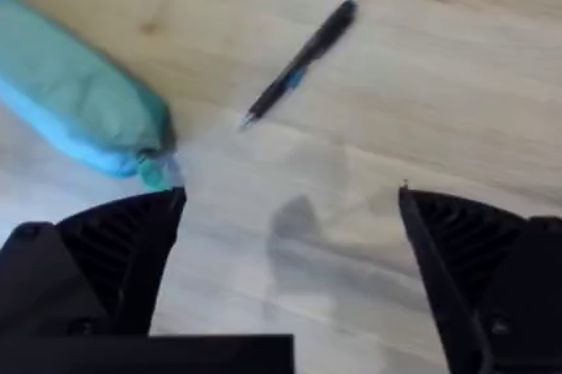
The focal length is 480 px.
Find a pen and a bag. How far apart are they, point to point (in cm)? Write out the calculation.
Pen: at (299, 62), depth ≈ 40.7 cm
Bag: at (41, 79), depth ≈ 35.7 cm
Offset across the image ≈ 19.6 cm
Depth offset = 40.7 - 35.7 = 5.0 cm
Total distance = √(offset across the image² + depth offset²) = √(19.6² + 5.0²) = 20.2 cm
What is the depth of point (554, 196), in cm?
37.5
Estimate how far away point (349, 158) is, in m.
0.401
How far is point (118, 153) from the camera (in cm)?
35.3
